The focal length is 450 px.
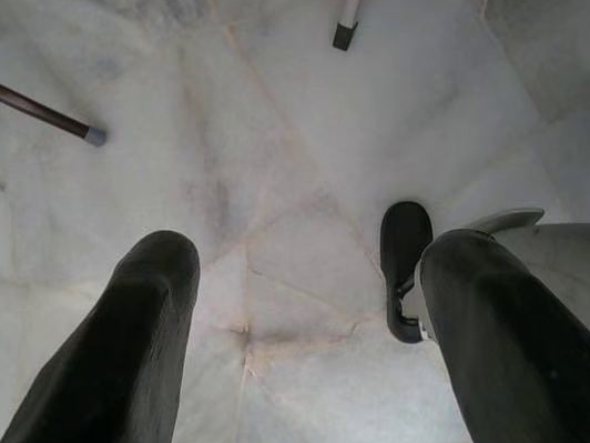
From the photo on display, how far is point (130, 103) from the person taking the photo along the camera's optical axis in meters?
0.635

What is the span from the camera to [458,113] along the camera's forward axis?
59.4 centimetres

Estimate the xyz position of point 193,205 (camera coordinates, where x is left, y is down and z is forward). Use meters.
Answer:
(0.144, -0.022, 0.637)

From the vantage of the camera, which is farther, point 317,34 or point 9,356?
point 9,356

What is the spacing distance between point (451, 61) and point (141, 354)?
0.617m

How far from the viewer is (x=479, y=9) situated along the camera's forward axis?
585 mm

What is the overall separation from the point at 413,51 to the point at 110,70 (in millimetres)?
419

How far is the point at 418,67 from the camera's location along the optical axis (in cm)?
59.5

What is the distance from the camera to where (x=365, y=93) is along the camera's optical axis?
60.3 cm

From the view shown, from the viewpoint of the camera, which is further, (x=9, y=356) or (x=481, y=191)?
(x=9, y=356)

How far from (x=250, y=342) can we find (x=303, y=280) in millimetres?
121

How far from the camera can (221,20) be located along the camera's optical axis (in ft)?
2.018

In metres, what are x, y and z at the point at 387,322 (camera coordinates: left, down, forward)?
(-0.127, 0.139, 0.618)

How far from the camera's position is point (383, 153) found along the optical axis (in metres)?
0.606

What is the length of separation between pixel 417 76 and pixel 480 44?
0.282 ft

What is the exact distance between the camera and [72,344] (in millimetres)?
63

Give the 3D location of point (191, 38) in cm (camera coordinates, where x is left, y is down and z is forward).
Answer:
(14.3, -25.3, 62.1)

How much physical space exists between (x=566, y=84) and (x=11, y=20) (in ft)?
2.520

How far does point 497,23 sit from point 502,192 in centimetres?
21.4

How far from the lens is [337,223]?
61.7 centimetres

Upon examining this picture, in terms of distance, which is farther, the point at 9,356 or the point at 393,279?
the point at 9,356
